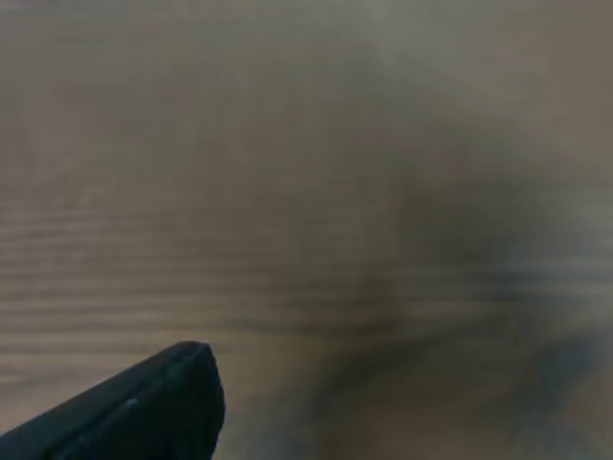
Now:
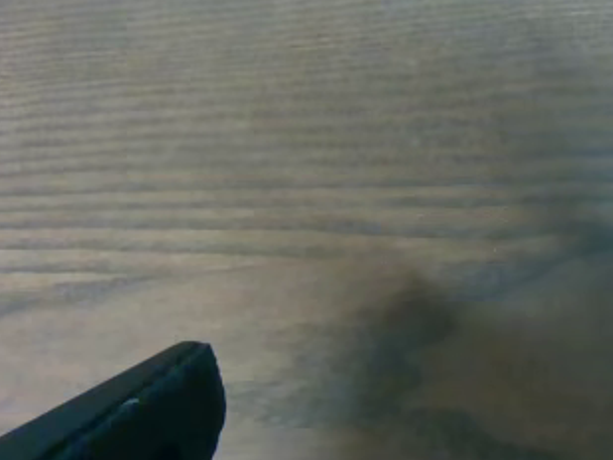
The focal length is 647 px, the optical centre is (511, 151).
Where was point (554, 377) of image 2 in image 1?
[414, 441]
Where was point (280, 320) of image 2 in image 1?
hidden
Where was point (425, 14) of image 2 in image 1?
[312, 140]
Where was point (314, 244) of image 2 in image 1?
[214, 340]
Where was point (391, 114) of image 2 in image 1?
[282, 226]
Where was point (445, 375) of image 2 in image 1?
[326, 445]
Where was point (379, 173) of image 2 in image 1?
[272, 277]
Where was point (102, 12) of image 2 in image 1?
[7, 128]
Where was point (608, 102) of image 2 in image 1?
[459, 216]
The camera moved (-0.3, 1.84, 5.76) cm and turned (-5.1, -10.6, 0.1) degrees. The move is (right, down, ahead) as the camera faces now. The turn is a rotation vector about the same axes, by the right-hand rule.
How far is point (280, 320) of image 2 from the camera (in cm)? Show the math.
Match in image 1: hidden, so can't triangulate
Estimated depth ~ 18.5 cm
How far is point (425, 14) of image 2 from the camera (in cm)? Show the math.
Match in image 1: (312, 140)
Lens distortion: small
Corrected for the turn = (312, 140) rotated by (5.1, 10.6, -0.1) degrees = (437, 84)
Disparity in y = 84 - 14 = 70 px
Pixels from centre = 84 - 151 = -67 px
Depth = (focal length * move down - pixels from centre * move ahead) / disparity = (647 * 1.84 - (-67) * 5.76) / 70 = (1190.48 - (-385.92)) / 70 = 1576.4 / 70 = 22.5 cm
